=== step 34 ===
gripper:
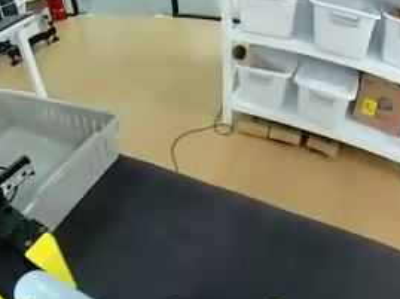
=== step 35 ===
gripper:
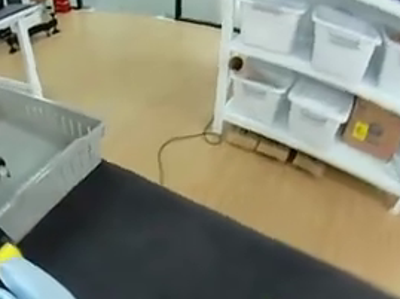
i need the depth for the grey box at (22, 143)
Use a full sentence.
Seen from the camera, the grey box at (22, 143) lies at a depth of 531 mm.

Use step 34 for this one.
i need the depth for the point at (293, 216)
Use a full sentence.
In camera coordinates, the point at (293, 216) has a depth of 413 mm.

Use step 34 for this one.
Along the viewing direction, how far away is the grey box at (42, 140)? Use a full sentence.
From the lens, the grey box at (42, 140) is about 556 mm away.

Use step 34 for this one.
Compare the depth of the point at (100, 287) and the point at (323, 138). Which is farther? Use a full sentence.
Measured from the camera, the farther of the point at (100, 287) and the point at (323, 138) is the point at (323, 138).

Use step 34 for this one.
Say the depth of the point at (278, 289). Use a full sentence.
The scene depth at the point at (278, 289) is 331 mm.

